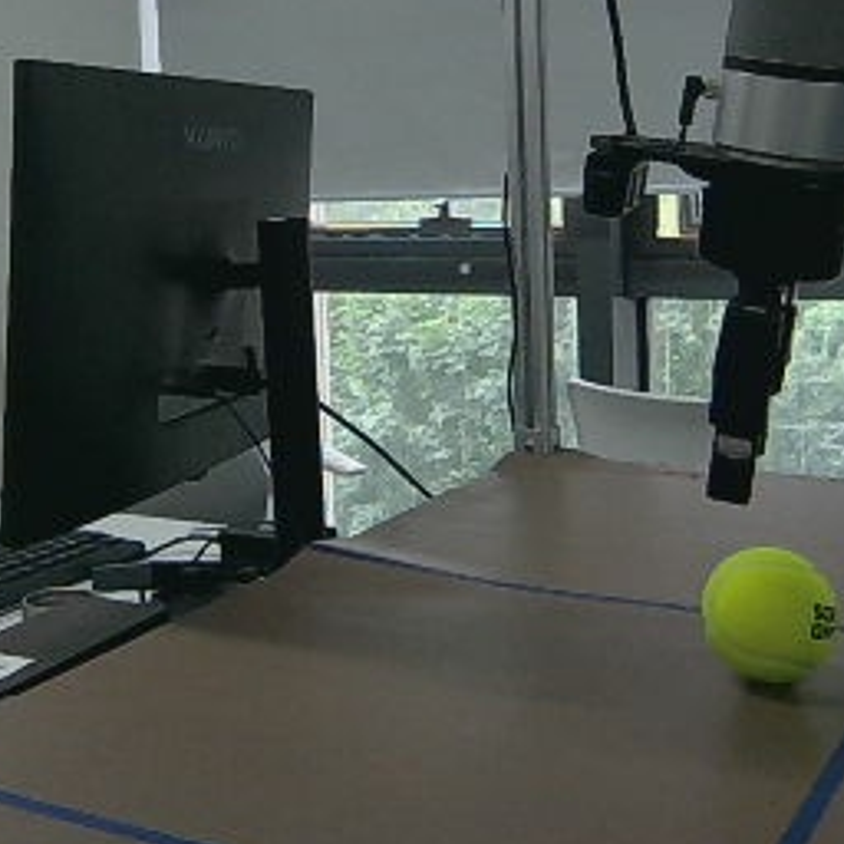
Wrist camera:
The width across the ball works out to 6.5 cm.
